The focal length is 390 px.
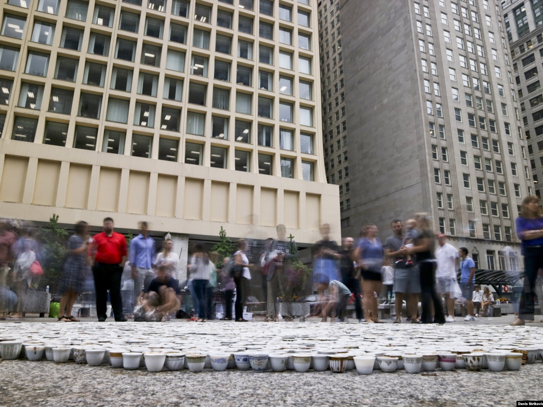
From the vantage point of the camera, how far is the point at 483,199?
4727cm

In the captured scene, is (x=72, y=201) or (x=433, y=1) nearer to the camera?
(x=72, y=201)

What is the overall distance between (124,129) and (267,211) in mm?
12391

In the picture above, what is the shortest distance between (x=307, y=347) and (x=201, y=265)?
7.35 m

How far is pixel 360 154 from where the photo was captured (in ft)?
177

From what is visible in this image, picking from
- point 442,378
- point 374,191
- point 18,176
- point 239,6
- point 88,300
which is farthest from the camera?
point 374,191

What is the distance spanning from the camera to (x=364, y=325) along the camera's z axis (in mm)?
7060

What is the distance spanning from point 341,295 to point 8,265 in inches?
284

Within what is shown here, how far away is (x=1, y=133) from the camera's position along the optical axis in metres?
26.4

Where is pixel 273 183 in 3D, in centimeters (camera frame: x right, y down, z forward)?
(19, -159, 3145)

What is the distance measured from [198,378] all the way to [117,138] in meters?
30.1

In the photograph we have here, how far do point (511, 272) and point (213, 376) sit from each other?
32.3 feet

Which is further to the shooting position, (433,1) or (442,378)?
(433,1)

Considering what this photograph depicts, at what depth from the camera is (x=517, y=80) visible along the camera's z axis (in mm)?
69739

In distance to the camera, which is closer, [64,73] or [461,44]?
[64,73]

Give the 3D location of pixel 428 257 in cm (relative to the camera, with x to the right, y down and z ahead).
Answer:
(286, 99, 718)

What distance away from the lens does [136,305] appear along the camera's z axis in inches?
345

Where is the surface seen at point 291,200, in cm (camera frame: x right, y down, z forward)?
(163, -22, 3201)

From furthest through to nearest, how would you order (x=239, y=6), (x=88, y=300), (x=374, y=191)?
(x=374, y=191) → (x=239, y=6) → (x=88, y=300)

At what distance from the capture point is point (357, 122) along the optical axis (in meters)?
55.2

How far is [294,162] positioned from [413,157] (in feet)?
62.3

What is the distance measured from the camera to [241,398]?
159 centimetres

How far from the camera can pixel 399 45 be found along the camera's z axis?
49432mm
